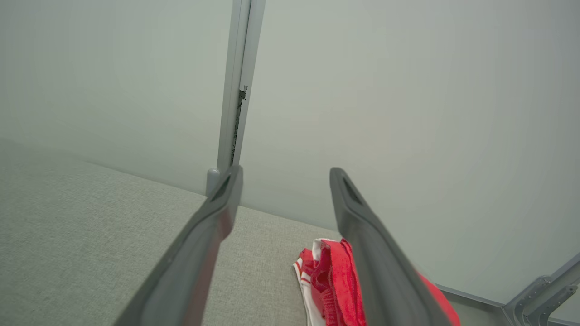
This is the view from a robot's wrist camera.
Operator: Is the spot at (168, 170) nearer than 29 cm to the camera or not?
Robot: no
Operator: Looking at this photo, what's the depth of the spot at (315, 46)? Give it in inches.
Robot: 18.8 in
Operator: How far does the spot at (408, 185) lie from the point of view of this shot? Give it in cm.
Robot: 59.6 cm
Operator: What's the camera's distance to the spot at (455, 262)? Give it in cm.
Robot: 69.5 cm
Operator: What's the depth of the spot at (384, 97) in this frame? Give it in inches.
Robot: 19.9 in
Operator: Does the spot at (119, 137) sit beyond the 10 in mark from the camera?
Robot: yes
